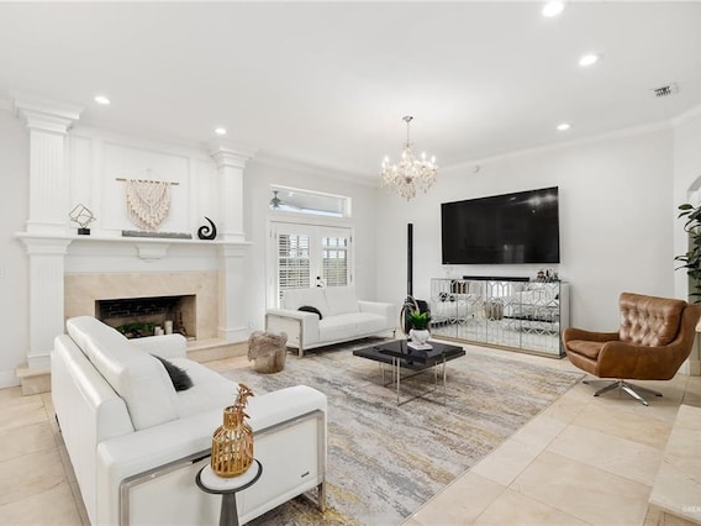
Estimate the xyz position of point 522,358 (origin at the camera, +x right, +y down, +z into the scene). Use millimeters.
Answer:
(2331, 1293, 5015)

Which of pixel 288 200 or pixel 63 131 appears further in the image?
pixel 288 200

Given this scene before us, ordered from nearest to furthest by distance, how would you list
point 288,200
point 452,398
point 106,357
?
point 106,357, point 452,398, point 288,200

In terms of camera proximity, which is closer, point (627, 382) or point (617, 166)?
point (627, 382)

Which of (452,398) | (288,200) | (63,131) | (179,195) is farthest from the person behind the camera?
(288,200)

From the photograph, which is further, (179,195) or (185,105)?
(179,195)

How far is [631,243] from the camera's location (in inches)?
191

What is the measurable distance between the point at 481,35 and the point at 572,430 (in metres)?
3.12

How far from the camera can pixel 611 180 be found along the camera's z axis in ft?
16.5

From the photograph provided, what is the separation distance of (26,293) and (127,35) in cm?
311

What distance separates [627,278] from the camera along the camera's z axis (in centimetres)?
489

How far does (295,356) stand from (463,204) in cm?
380

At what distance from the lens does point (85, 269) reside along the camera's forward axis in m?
4.64

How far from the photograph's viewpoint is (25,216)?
422 cm

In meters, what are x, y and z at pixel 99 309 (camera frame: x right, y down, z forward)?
(-3.26, 0.60, 4.94)

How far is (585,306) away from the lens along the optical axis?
207 inches

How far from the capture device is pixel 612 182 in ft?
16.5

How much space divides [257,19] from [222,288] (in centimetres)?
386

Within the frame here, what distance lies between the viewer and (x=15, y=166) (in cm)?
418

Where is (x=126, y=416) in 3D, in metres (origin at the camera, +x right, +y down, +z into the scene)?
(-0.94, 0.65, 1.60)

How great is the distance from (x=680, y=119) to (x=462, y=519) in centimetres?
509

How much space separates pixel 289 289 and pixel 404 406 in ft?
10.8

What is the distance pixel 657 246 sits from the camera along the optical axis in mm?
4647
